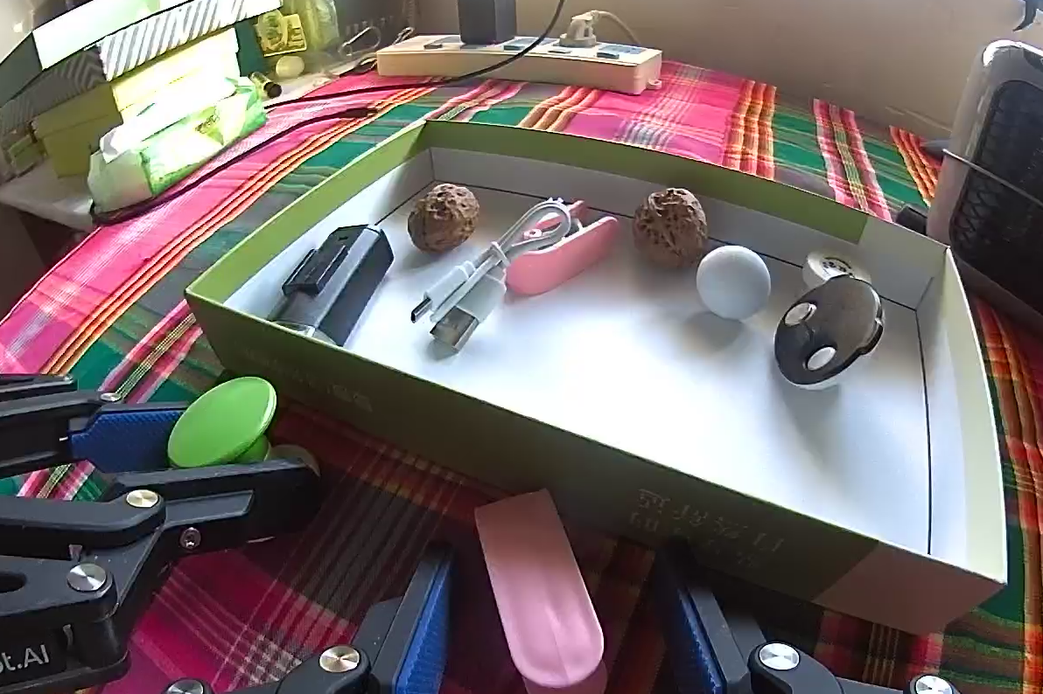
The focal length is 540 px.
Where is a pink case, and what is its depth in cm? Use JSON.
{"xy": [544, 601], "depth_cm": 10.0}
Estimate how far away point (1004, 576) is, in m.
0.082
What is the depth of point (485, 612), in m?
0.121
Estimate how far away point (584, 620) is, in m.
0.097
